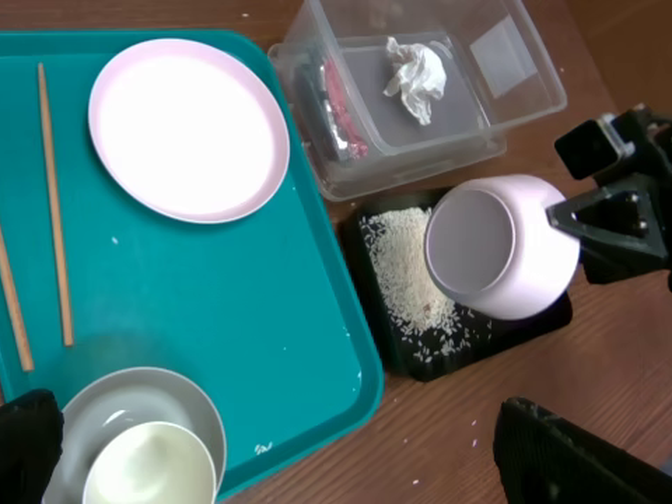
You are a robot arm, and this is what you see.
I need to line up with the smaller dish located at 153,468. How far sideways? 84 mm to the left.
How far left or right of the fingertips is the white plate located at 186,119? 88 mm to the left.
The smaller dish located at 153,468 — how far ahead of the fingertips along the approach axis? Approx. 137 mm.
I need the approach-axis distance from the fingertips to the white plate located at 186,119. Approx. 371 mm.
